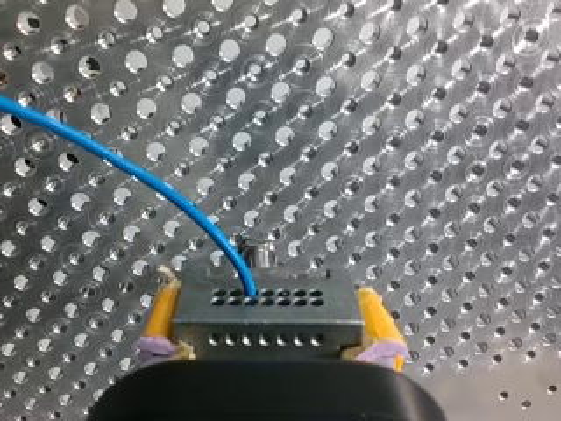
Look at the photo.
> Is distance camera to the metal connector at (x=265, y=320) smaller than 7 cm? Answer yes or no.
no
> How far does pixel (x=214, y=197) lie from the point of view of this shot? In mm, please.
248 mm
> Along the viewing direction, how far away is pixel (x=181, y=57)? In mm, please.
222 mm
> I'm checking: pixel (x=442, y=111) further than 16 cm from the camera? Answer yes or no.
yes
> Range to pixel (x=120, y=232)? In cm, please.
25.2 cm
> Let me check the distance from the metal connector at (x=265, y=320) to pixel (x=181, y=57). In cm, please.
13.7 cm
